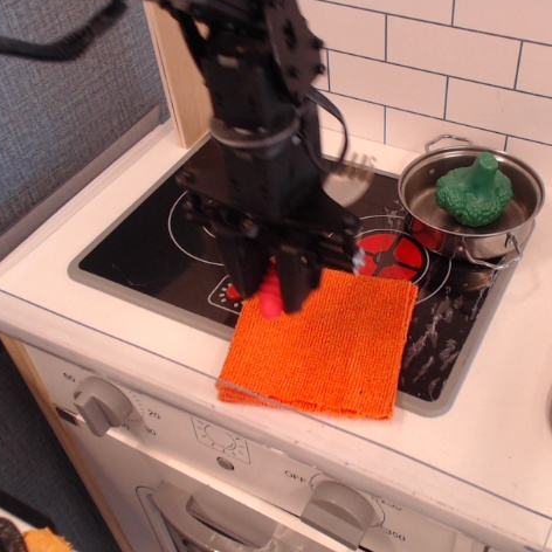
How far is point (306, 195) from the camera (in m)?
0.35
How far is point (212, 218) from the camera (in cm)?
37.3
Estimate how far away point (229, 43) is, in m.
0.30
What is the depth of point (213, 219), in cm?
37.3
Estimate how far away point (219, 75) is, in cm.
29.6
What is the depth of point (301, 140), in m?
0.34
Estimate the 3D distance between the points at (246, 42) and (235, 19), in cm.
4.4
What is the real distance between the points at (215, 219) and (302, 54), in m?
0.10
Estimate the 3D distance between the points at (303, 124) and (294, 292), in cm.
8.8
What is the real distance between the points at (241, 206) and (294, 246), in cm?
3.2
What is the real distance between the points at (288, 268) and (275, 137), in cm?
7.4
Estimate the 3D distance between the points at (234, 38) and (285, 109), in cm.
3.7
